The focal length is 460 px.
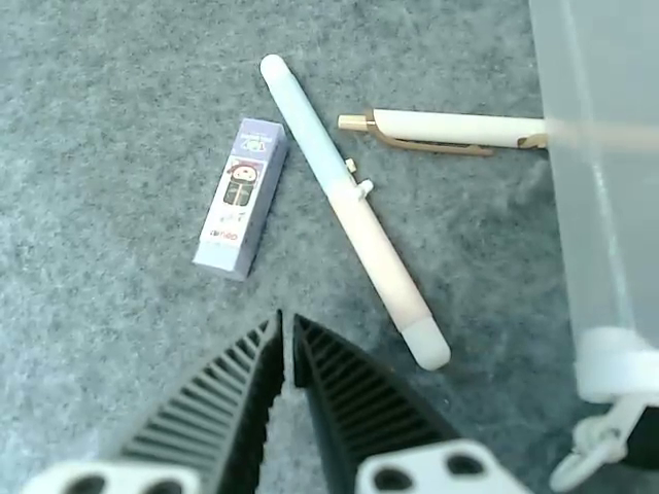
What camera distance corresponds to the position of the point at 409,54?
0.580ft

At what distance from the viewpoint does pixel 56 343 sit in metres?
0.171

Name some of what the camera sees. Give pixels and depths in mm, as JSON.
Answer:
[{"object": "blue-and-cream pen", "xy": [349, 206], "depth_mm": 157}, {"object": "cream pen", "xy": [442, 128], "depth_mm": 160}]

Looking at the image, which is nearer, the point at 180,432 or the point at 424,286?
the point at 180,432

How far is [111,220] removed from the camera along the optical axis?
180 millimetres

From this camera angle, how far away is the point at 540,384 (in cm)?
14.2

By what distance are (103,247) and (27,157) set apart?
5.7cm

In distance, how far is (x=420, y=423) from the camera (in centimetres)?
8.8

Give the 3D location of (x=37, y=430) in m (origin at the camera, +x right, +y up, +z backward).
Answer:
(-0.103, -0.063, -0.164)

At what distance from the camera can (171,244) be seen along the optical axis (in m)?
0.174

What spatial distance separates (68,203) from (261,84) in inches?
3.53

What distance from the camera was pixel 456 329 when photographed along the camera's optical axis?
150mm

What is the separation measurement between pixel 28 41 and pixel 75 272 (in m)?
0.115

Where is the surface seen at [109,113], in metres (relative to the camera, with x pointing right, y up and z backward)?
(-0.091, 0.057, -0.193)

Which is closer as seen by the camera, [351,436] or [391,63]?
[351,436]

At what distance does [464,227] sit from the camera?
157 millimetres

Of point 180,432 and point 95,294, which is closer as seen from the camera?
point 180,432

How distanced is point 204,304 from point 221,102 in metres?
0.081
